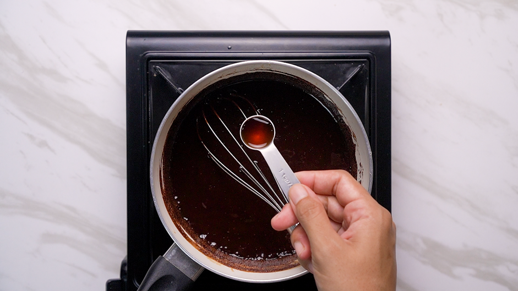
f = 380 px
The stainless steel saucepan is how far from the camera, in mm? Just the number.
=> 329
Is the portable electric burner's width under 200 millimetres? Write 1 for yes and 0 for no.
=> 0
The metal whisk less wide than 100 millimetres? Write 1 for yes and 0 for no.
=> 1
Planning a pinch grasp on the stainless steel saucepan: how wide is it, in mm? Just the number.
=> 180
